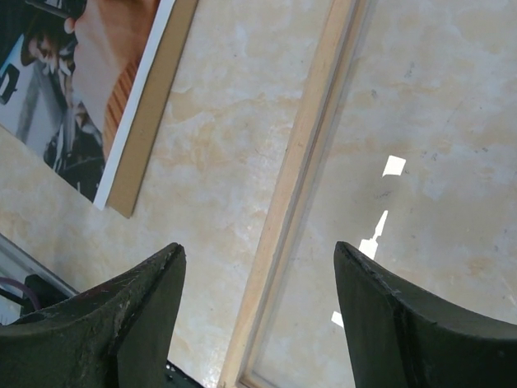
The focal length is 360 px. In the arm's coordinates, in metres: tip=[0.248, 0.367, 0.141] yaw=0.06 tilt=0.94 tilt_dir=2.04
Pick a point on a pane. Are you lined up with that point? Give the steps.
Pane: at (480, 99)
Spot straight below the gripper: (342, 224)
Error right in the image: about 0.085 m
Error up in the image: about 0.081 m
Image right, in the arm's axes = (cos(yaw), sin(yaw)) = (cos(0.06), sin(0.06)) = (0.998, 0.060)
Image up, in the arm's axes = (-sin(yaw), cos(yaw)) = (-0.060, 0.998)
Move = error right * image right + error up * image up = 0.085 * (0.998, 0.060) + 0.081 * (-0.060, 0.998) = (0.080, 0.086) m
Goal = tip + move = (0.248, 0.367) + (0.080, 0.086) = (0.328, 0.453) m
Distance to move = sqrt(0.080^2 + 0.086^2) = 0.117 m
Lined up (within 0.02 m)? 0.117 >= 0.02, so no
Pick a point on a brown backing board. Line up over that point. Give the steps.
Brown backing board: at (126, 185)
Spot straight below the gripper: (342, 224)
Error right in the image: about -0.218 m
Error up in the image: about 0.027 m
Image right, in the arm's axes = (cos(yaw), sin(yaw)) = (cos(0.06), sin(0.06)) = (0.998, 0.060)
Image up, in the arm's axes = (-sin(yaw), cos(yaw)) = (-0.060, 0.998)
Move = error right * image right + error up * image up = -0.218 * (0.998, 0.060) + 0.027 * (-0.060, 0.998) = (-0.219, 0.014) m
Goal = tip + move = (0.248, 0.367) + (-0.219, 0.014) = (0.029, 0.381) m
Distance to move = sqrt((-0.219)^2 + 0.014^2) = 0.219 m
Lined up already (within 0.02 m)? 0.219 >= 0.02, so no
